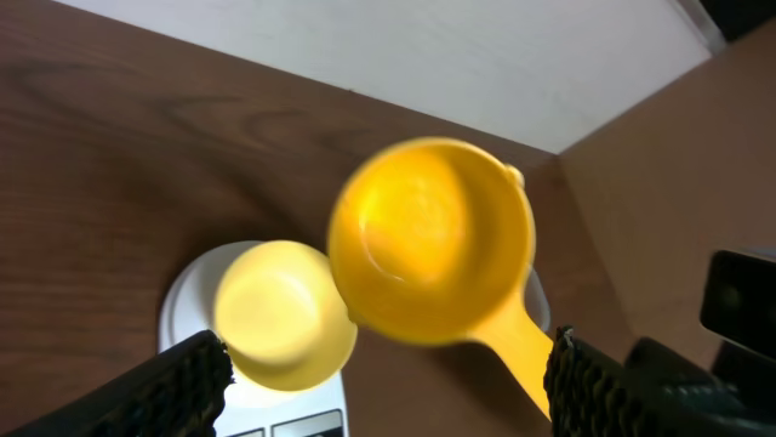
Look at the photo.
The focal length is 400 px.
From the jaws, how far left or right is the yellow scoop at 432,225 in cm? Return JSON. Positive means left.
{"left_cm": -1.6}
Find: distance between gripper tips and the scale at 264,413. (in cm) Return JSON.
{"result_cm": 27.7}
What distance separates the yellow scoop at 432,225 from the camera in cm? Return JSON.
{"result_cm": 14.5}
